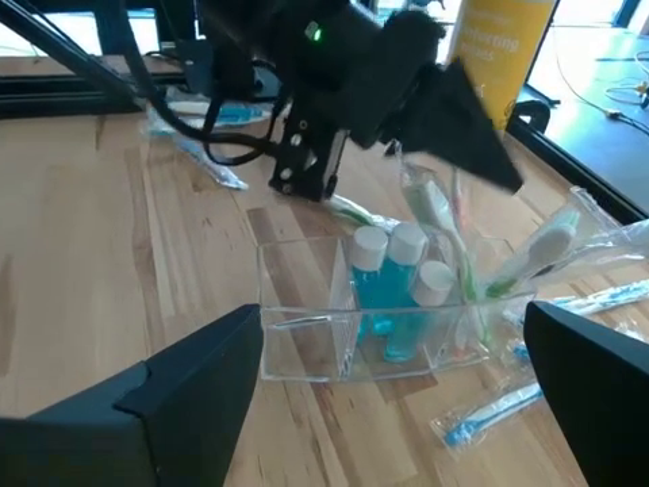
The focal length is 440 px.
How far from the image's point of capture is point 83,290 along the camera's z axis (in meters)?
0.346

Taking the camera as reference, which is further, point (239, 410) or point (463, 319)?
point (463, 319)

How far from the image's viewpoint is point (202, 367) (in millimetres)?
75

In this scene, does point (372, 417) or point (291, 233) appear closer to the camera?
point (372, 417)

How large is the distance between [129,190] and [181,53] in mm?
293

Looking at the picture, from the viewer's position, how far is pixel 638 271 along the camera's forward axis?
41.4cm

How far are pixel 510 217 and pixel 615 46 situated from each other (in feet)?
14.300

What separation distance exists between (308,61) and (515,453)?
0.891 ft

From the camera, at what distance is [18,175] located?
0.443m

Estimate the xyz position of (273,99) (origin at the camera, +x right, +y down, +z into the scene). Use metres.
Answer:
(-0.065, -0.188, 0.575)

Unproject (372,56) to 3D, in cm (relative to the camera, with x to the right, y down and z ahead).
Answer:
(2.0, -7.5, 17.4)

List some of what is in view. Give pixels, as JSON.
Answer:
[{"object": "small clear plastic cup", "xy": [365, 332]}]

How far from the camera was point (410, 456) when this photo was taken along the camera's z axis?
0.269 m

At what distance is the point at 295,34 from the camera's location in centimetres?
23.1

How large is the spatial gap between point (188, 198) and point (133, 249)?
0.081 meters

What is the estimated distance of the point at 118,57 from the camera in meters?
0.662

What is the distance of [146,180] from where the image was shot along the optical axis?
0.455 metres

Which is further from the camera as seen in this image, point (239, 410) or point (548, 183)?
point (548, 183)
